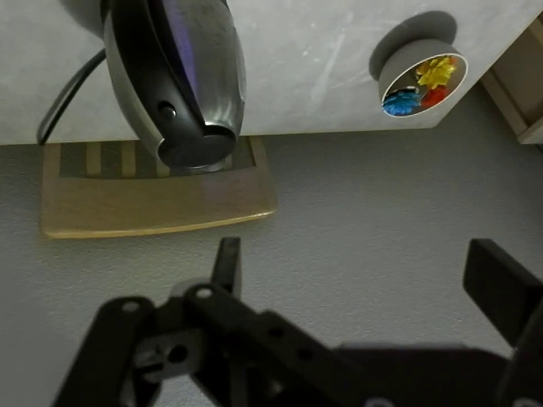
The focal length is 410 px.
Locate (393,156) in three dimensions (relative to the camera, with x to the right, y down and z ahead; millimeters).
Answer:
(289, -112, 979)

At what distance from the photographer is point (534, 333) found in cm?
9.0

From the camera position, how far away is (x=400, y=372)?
0.087m

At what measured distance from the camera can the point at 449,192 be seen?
38.88 inches

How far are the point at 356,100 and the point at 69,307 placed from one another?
2.071 ft

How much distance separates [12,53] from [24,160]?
0.880ft

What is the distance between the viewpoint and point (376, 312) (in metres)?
0.819

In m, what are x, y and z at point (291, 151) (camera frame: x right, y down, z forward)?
(0.043, -0.112, 0.899)

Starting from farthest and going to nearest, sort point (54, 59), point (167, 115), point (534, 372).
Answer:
point (54, 59) → point (167, 115) → point (534, 372)

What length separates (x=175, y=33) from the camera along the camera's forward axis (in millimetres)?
401

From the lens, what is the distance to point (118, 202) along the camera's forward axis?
703 mm

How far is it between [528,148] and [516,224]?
0.248m

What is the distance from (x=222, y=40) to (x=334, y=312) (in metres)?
0.552

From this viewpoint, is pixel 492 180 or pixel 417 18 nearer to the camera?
pixel 417 18

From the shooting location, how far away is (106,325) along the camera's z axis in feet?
0.329

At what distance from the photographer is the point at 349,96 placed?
0.788m

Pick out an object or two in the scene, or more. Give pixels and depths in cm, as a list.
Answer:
- handle (145,57): 38.0 cm

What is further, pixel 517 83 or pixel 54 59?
pixel 517 83
